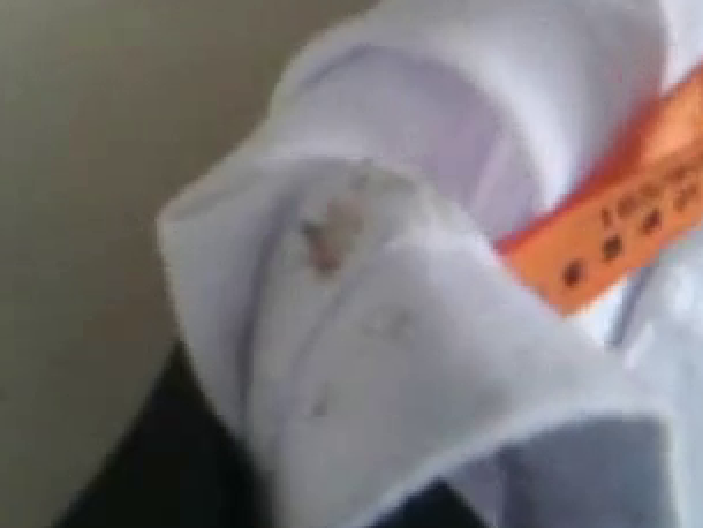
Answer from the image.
| sensor-to-spot at <144, 146> distance | 0.142 meters. |
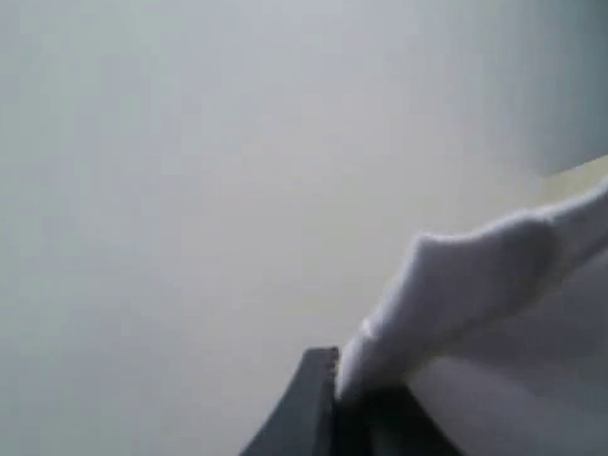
| sensor-to-spot at <59, 319> distance | 0.519 meters. |
